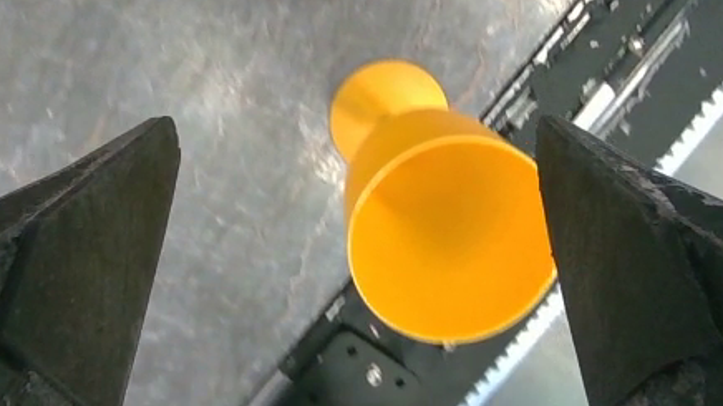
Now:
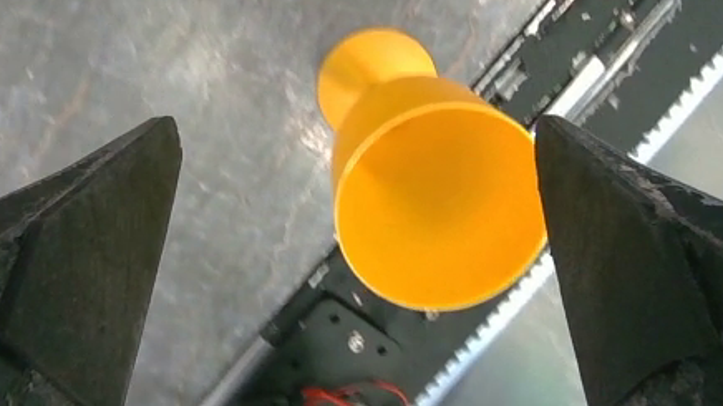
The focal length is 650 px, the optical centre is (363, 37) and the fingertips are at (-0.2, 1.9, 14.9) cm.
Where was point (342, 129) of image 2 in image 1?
[355, 161]
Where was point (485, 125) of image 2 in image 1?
[495, 157]
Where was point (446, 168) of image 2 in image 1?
[458, 198]
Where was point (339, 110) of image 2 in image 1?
[351, 142]
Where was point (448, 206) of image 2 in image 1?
[460, 237]
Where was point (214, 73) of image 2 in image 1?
[229, 109]
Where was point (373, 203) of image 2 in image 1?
[386, 234]
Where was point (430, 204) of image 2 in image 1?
[442, 236]
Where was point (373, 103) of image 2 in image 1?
[386, 135]
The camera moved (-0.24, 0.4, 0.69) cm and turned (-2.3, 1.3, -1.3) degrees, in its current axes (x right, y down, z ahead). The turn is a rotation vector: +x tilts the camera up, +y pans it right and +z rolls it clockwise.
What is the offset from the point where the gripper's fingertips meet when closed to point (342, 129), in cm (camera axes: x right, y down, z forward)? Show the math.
Match in image 1: (355, 161)
Lens distortion: small
Without the rotation = (355, 161) rotated by (2.3, -1.3, 1.3) degrees = (338, 134)
Disparity in y = 134 - 129 = 5 px, too small to triangulate
Depth ≈ 26.7 cm
Right of the camera = (x - centre x) * depth / focal length = (342 - 363) * 26.7 / 650 = -0.9 cm
Down from the camera = (y - centre y) * depth / focal length = (129 - 37) * 26.7 / 650 = 3.8 cm
From the fingertips = (right, down, depth) - fingertips = (-0.9, 3.8, 26.7) - (-0.2, 1.9, 14.9) = (-0.7, 1.9, 11.8) cm
Between the fingers? no
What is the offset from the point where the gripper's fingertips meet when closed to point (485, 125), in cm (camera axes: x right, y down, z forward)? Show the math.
Match in image 1: (495, 157)
Lens distortion: small
Without the rotation = (495, 157) rotated by (2.3, -1.3, 1.3) degrees = (476, 133)
Disparity in x = 476 - 485 = -9 px, too small to triangulate
Depth ≈ 26.6 cm
Right of the camera = (x - centre x) * depth / focal length = (485 - 363) * 26.6 / 650 = 5.0 cm
Down from the camera = (y - centre y) * depth / focal length = (125 - 37) * 26.6 / 650 = 3.6 cm
From the fingertips = (right, down, depth) - fingertips = (5.0, 3.6, 26.6) - (-0.2, 1.9, 14.9) = (5.2, 1.7, 11.7) cm
Between the fingers? no
